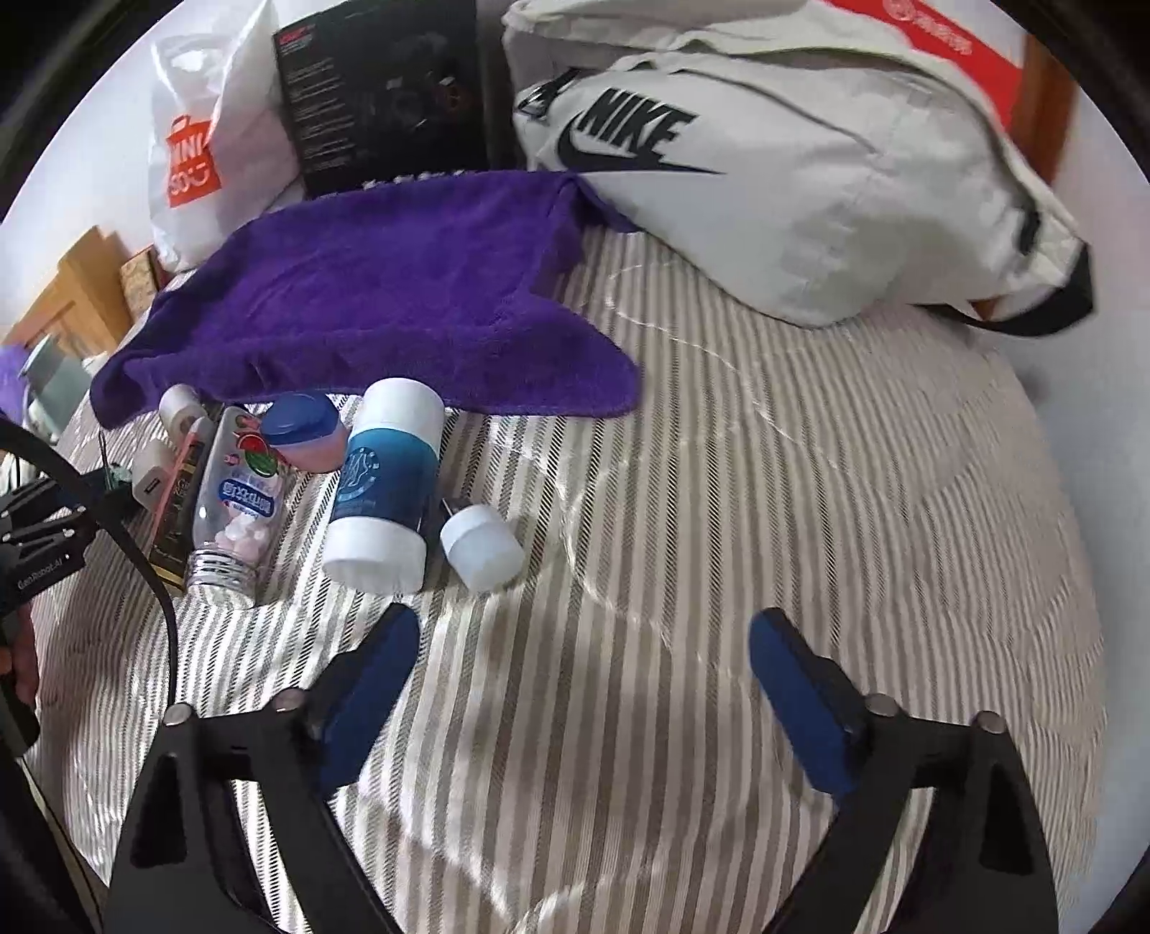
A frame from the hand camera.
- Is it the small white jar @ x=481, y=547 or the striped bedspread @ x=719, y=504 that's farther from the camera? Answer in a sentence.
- The striped bedspread, it's more distant.
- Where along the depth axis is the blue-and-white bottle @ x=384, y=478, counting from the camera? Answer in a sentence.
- I'd estimate 13.1cm.
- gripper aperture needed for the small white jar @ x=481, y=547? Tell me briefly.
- 2.3cm wide.
